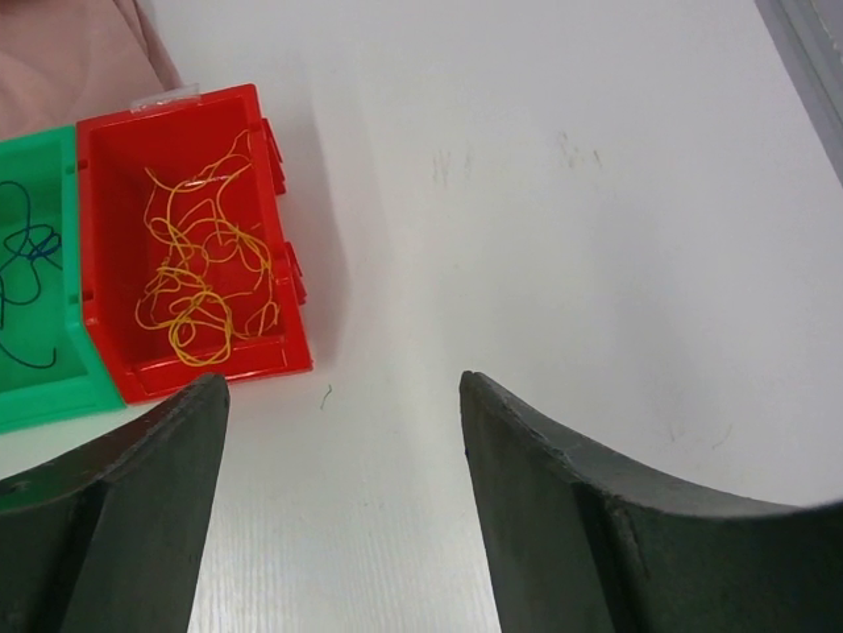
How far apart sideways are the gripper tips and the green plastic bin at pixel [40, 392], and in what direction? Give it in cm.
It comes to 18.5 cm to the left.
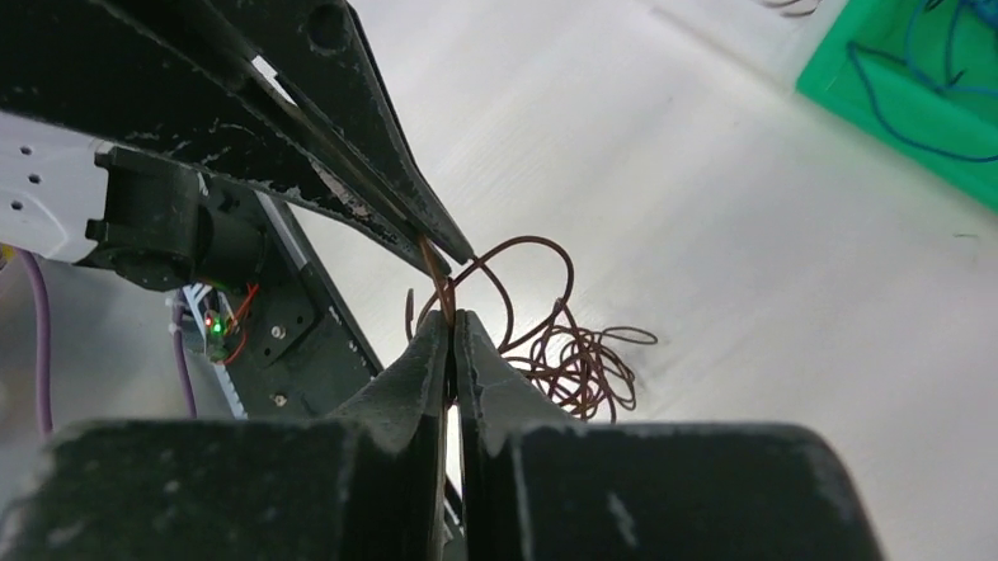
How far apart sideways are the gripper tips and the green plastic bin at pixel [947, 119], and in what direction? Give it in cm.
It comes to 22.2 cm to the right.
